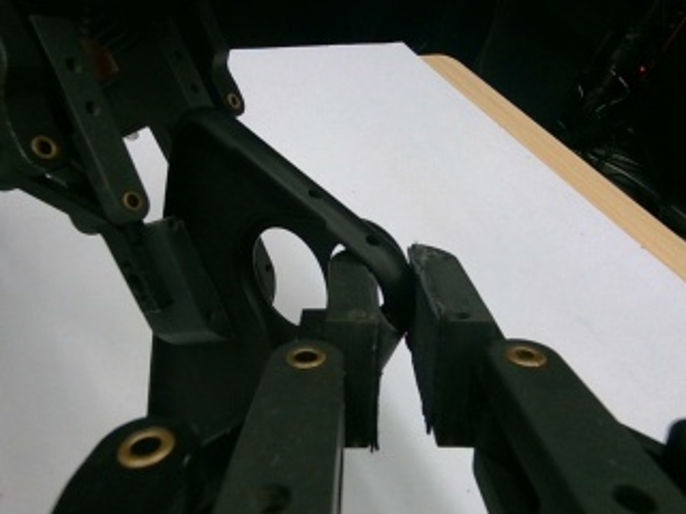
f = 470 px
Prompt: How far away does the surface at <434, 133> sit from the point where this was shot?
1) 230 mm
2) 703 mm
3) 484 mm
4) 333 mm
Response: 3

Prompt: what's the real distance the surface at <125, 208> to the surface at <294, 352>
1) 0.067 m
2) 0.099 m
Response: 1

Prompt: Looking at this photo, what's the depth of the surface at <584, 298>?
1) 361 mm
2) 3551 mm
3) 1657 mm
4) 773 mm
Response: 1

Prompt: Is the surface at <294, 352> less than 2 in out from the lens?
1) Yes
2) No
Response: 2

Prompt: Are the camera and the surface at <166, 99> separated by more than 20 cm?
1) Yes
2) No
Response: 2

